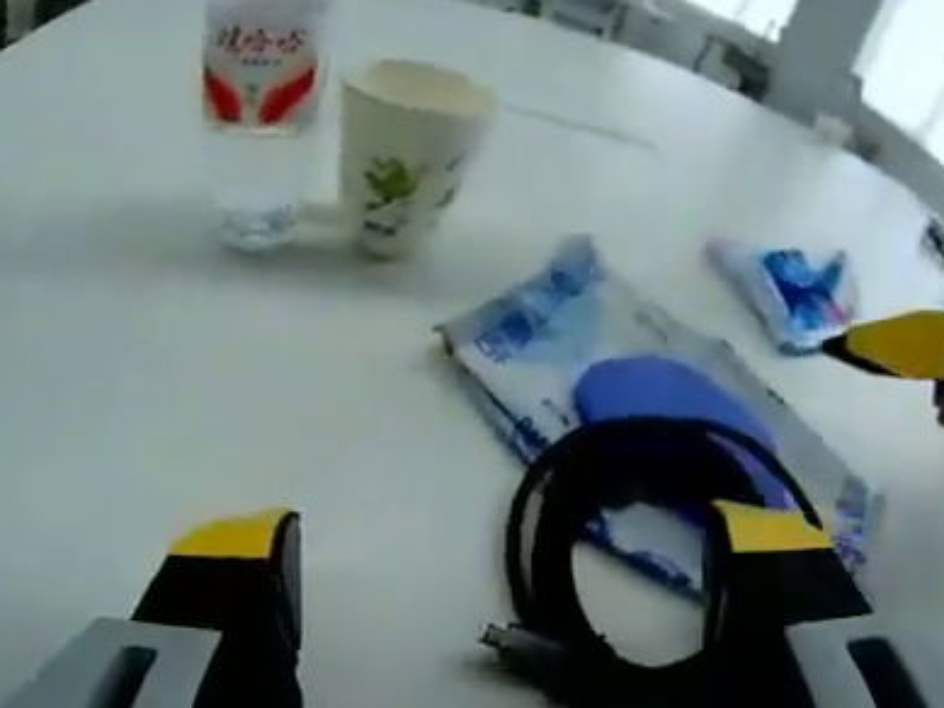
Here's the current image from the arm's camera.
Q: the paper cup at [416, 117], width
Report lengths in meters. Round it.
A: About 0.06 m.
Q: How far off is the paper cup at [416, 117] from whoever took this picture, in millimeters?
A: The camera is 194 mm from the paper cup at [416, 117].
